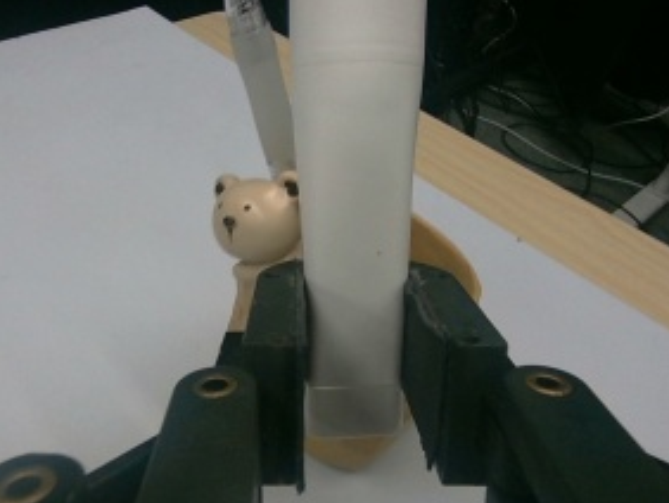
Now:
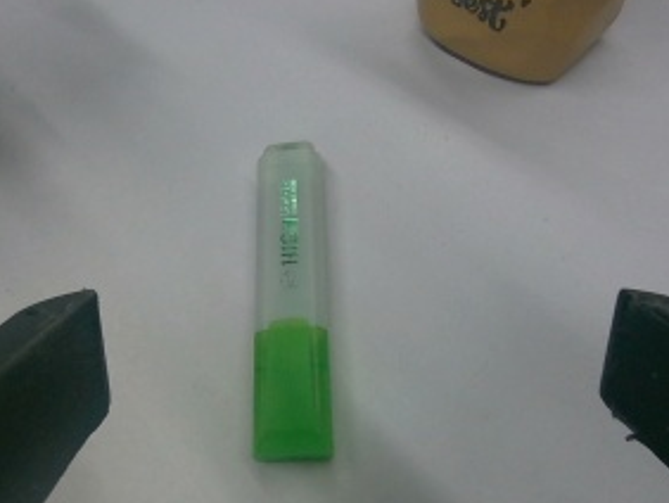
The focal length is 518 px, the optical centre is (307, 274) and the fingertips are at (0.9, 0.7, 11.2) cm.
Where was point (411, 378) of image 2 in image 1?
out of view
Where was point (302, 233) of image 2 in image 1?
out of view
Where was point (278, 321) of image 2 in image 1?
out of view
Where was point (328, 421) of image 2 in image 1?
out of view
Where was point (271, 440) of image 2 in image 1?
out of view
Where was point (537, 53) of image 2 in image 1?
[354, 446]
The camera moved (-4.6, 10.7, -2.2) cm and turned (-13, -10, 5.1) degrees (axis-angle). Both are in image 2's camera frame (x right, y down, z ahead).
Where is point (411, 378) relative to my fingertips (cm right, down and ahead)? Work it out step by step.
Match in image 1: out of view, so can't triangulate
Depth ≈ 16.5 cm
Right of the camera = (x − centre x) × depth ÷ focal length = (411 − 307) × 16.5 ÷ 518 = 3.3 cm
Down from the camera = (y − centre y) × depth ÷ focal length = (378 − 274) × 16.5 ÷ 518 = 3.3 cm
From the fingertips = (right, down, depth) − fingertips = (3.3, 3.3, 16.5) − (0.9, 0.7, 11.2) = (2.4, 2.6, 5.3) cm
If I closed now, would that point be between the fingertips? no
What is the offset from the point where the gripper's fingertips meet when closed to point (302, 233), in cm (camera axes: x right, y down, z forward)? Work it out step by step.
Match in image 1: out of view, so can't triangulate
Depth ≈ 18.2 cm
Right of the camera = (x − centre x) × depth ÷ focal length = (302 − 307) × 18.2 ÷ 518 = -0.2 cm
Down from the camera = (y − centre y) × depth ÷ focal length = (233 − 274) × 18.2 ÷ 518 = -1.4 cm
From the fingertips = (right, down, depth) − fingertips = (-0.2, -1.4, 18.2) − (0.9, 0.7, 11.2) = (-1.1, -2.1, 7.0) cm
If I closed now, would that point be between the fingertips? no
